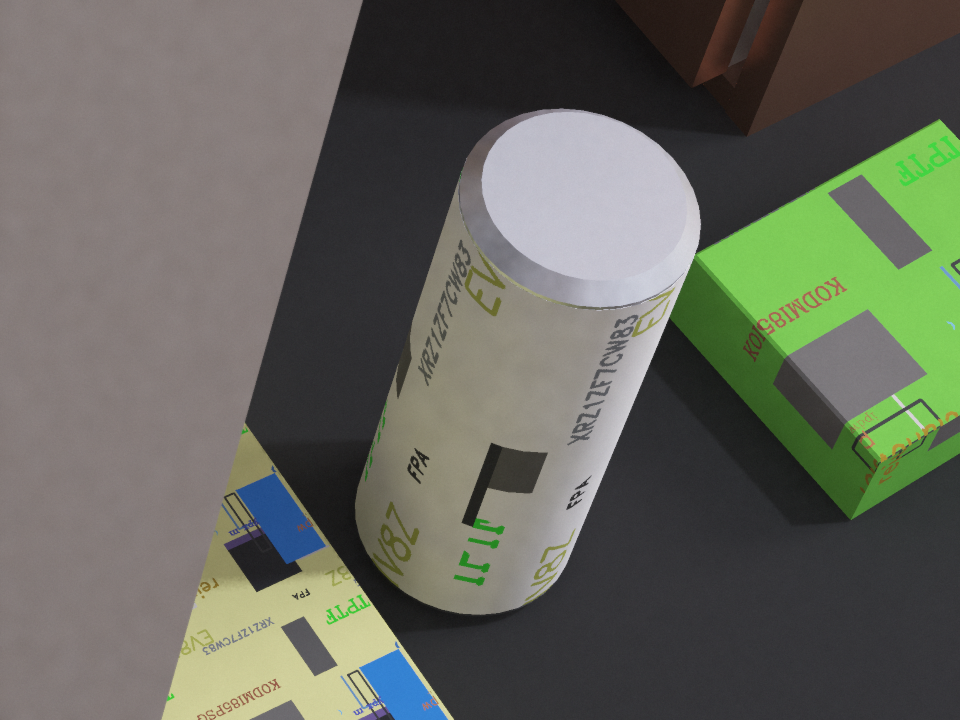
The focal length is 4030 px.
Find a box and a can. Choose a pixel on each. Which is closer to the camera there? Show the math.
Box: at (846, 319), depth: about 99.3 cm
Can: at (524, 358), depth: about 86.4 cm
Depths: 86.4 < 99.3
Closer: can
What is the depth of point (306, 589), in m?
0.912
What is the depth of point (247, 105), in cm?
43.2
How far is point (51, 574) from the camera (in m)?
0.497
